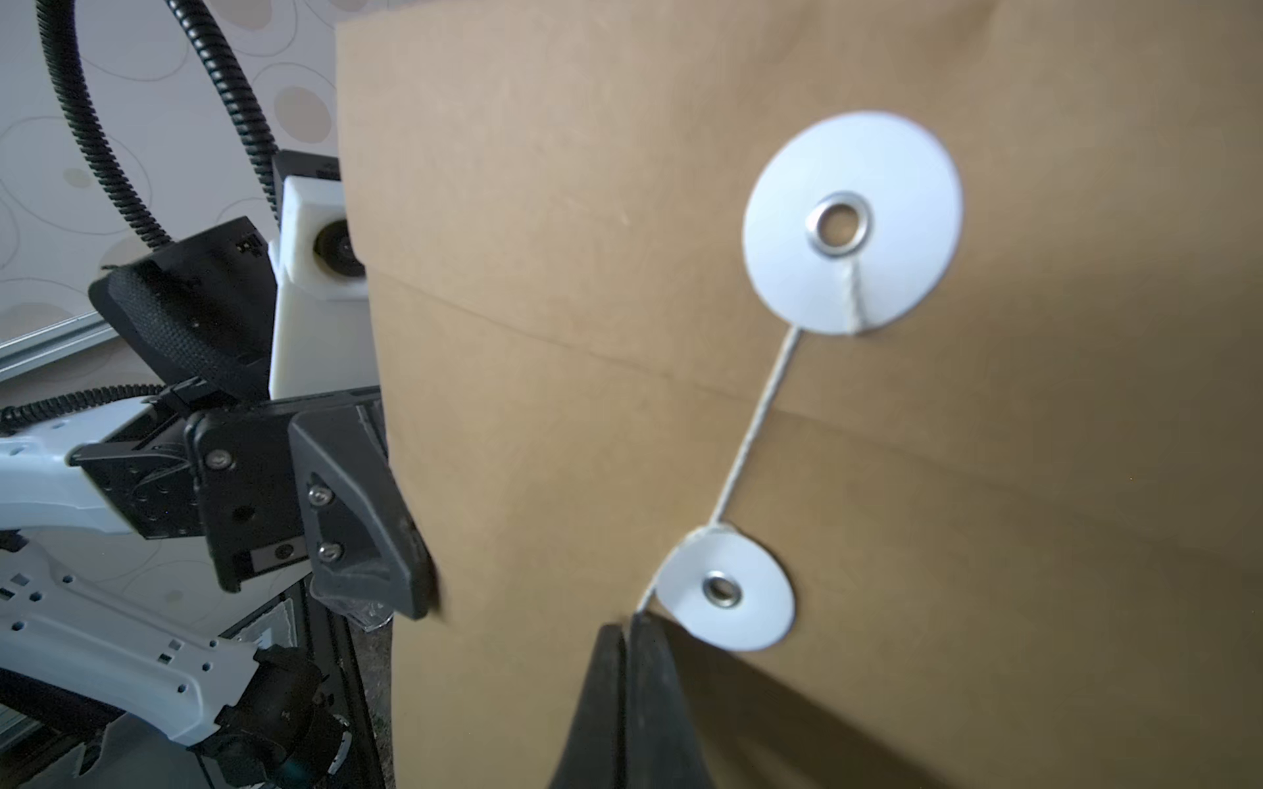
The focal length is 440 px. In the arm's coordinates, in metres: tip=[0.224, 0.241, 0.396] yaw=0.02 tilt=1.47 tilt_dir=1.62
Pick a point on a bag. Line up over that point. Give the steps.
Bag: at (547, 342)
Spot straight below the gripper: (632, 643)
Offset right in the image ≈ -0.002 m
Offset up in the image ≈ 0.018 m
Image right, in the arm's axes = (cos(yaw), sin(yaw)) = (cos(0.02), sin(0.02)) = (1.000, 0.020)
Image up, in the arm's axes = (-sin(yaw), cos(yaw)) = (-0.020, 1.000)
Move = offset right × image right + offset up × image up = -0.002 × (1.000, 0.020) + 0.018 × (-0.020, 1.000) = (-0.002, 0.018) m
Target = tip + move = (0.224, 0.241) + (-0.002, 0.018) = (0.222, 0.259) m
Distance to move = √((-0.002)² + 0.018²) = 0.018 m
Already lined up (within 0.02 m)? 0.018 < 0.02, so yes
